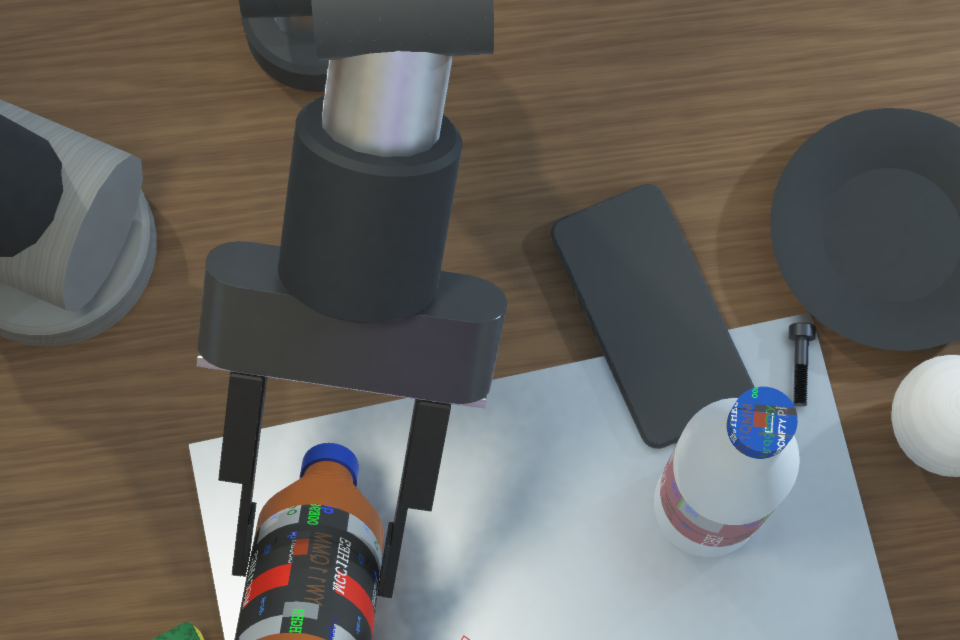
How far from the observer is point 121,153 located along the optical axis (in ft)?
3.577

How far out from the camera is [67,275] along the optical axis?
1.070 m

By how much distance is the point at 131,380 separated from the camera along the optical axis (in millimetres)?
1177

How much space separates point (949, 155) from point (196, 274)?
437mm

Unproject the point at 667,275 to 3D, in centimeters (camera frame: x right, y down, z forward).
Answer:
(10.6, -2.5, 118.4)

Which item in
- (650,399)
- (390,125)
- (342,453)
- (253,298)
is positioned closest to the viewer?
(390,125)

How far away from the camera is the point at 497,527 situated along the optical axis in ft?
3.792

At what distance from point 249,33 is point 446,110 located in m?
0.122

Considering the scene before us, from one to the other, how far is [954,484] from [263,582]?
0.413 m

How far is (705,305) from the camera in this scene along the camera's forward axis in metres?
1.179

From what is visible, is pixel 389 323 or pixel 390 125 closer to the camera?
pixel 390 125

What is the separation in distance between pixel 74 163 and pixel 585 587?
35.9 cm

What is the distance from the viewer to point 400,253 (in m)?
0.875

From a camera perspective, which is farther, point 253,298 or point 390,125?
point 253,298

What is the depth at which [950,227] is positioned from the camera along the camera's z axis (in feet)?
3.924

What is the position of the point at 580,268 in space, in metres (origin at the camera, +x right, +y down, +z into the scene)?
(0.057, -0.029, 1.184)

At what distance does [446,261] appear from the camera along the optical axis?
3.923 feet
